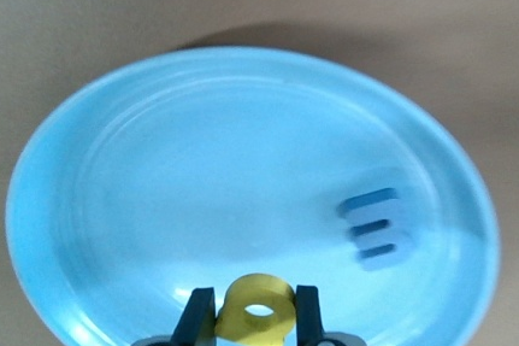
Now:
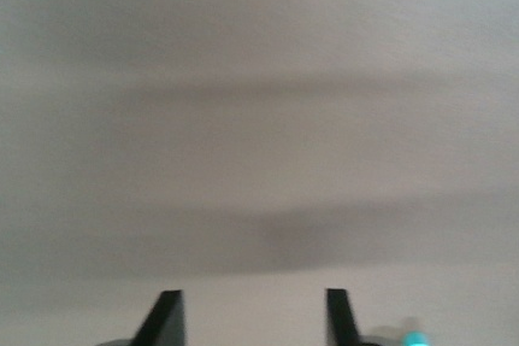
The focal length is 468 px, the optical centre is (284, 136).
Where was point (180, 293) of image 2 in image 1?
on the gripper
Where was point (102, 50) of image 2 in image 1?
out of view
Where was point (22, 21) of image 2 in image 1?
out of view
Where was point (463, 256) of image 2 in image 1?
out of view
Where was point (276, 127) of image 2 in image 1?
out of view
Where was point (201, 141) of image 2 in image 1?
out of view
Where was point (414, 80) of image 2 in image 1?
out of view
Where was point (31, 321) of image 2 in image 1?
out of view
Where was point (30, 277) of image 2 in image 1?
out of view
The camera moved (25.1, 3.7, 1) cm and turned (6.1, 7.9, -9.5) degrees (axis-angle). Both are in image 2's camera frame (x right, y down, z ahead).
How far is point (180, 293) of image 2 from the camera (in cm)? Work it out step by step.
Match in image 1: it moves with the camera, so can't triangulate
Estimated depth ≈ 15.8 cm
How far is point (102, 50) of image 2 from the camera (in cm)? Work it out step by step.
Match in image 1: out of view, so can't triangulate
Estimated depth ≈ 17.1 cm
